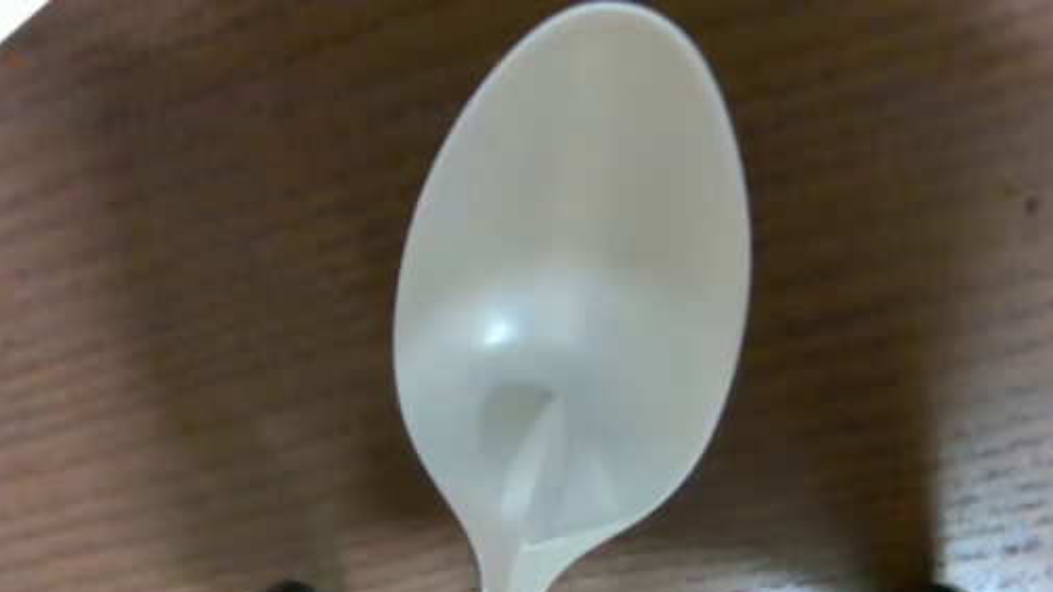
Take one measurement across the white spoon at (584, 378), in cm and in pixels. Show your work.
Actual span ≈ 4.1 cm
Edge pixels: (397, 378), (731, 378)
Span in the image = 731 − 397 = 334 px
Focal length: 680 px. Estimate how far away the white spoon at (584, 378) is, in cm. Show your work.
Distance from the camera = focal length × actual span ÷ span in the image = 680 × 4.1 ÷ 334 = 8.3 cm
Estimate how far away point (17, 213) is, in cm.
8.5
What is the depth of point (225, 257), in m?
0.085
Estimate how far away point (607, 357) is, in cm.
8.4
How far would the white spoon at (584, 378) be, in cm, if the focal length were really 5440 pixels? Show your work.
Distance from the camera = focal length × actual span ÷ span in the image = 5440 × 4.1 ÷ 334 = 66.8 cm
